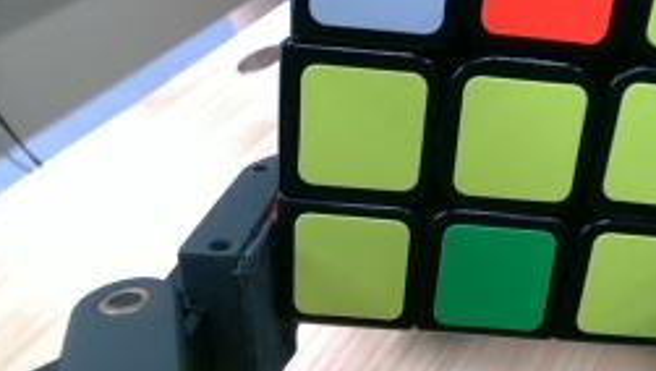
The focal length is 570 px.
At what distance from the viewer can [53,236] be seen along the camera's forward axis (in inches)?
15.73

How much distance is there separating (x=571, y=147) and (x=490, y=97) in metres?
0.013

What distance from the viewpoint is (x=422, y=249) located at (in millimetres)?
80

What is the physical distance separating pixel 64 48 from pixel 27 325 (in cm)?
133.1

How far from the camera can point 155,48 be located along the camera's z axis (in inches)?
65.52

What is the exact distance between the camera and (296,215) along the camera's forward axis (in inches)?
3.22

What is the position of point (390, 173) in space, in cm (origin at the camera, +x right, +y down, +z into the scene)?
(0.9, -0.2, 7.8)

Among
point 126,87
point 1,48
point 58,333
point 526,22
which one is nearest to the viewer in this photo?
point 526,22

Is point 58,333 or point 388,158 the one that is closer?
point 388,158

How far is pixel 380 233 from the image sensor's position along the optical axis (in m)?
0.080

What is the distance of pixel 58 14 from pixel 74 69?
13.3 centimetres

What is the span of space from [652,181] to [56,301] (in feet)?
1.104

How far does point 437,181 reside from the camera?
0.077 metres

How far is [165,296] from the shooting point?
0.074 m

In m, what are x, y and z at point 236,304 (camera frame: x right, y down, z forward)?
(-0.011, 0.015, 0.075)

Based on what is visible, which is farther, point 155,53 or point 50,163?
point 155,53

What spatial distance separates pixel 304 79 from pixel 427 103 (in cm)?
1.6

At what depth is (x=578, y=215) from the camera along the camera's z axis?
0.075 meters

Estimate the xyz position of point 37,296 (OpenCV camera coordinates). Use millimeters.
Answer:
(-163, 64, 352)

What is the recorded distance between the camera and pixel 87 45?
5.049ft

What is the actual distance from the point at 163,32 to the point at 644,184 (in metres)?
1.726

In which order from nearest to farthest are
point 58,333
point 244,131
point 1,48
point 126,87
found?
point 58,333 → point 244,131 → point 1,48 → point 126,87

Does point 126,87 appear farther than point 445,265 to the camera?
Yes
